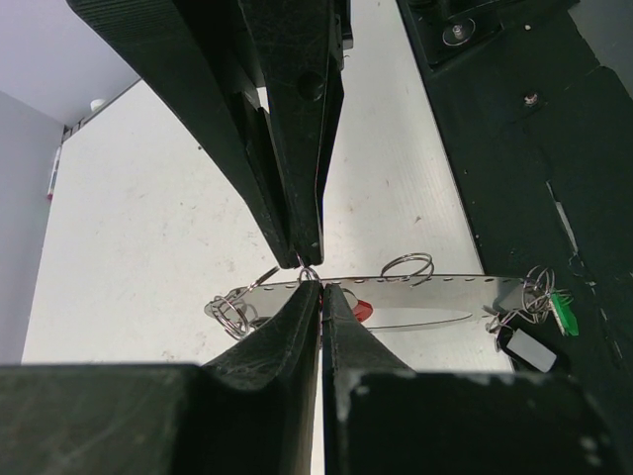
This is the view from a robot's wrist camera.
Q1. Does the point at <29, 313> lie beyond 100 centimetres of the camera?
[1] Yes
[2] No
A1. 2

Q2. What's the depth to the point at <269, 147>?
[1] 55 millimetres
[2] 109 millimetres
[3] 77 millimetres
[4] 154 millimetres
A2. 4

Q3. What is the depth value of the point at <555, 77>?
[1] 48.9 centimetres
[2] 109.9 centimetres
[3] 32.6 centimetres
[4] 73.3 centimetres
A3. 3

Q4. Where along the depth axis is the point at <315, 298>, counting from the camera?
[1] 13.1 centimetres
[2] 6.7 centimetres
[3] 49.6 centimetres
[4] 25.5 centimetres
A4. 1

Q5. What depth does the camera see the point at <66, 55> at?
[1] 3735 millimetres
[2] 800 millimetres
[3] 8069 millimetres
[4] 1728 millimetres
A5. 2

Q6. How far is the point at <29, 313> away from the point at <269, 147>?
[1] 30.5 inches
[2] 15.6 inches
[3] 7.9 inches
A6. 1

